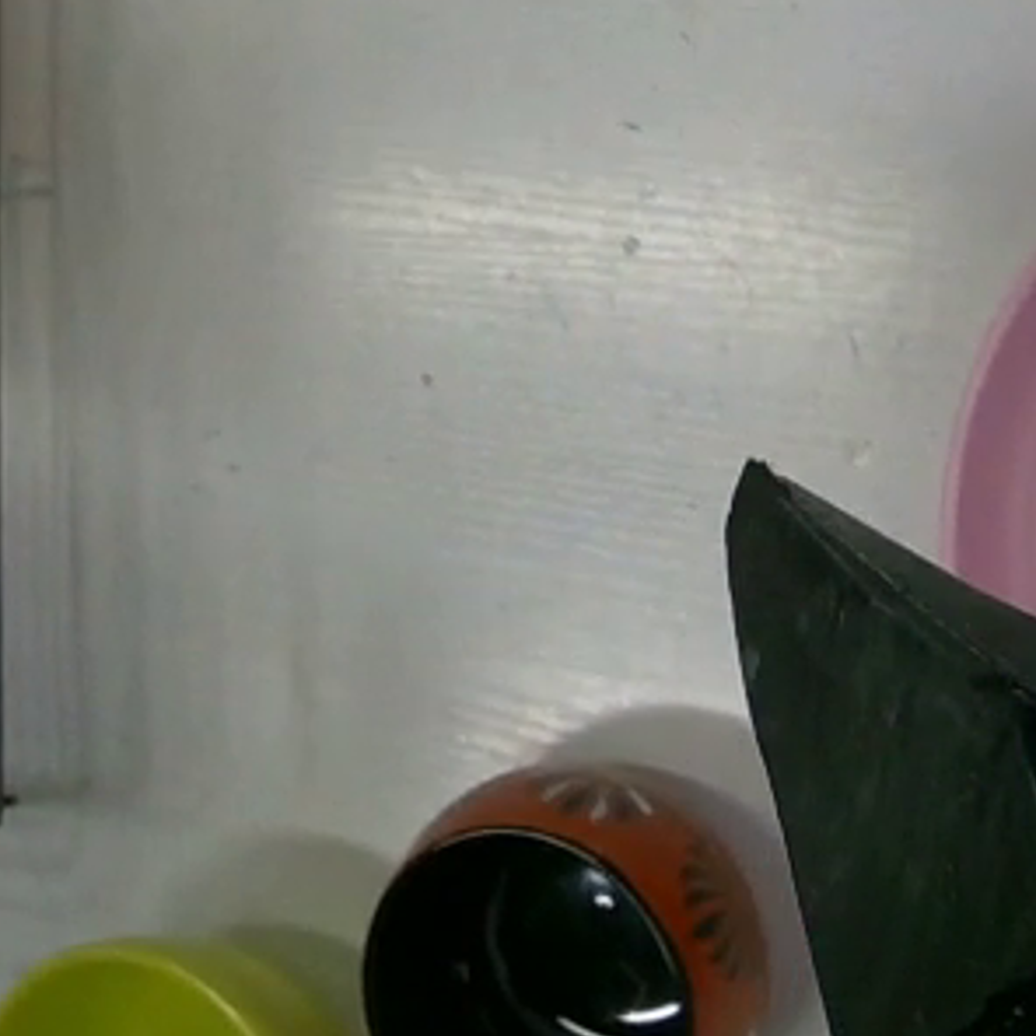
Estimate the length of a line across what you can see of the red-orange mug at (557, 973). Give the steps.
Physical span ≈ 8.4 cm
Edge pixels: (365, 973), (768, 973)
Span in pixels = 768 − 365 = 403 px
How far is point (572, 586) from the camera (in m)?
0.338
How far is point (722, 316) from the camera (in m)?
0.324
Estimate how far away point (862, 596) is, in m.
0.107
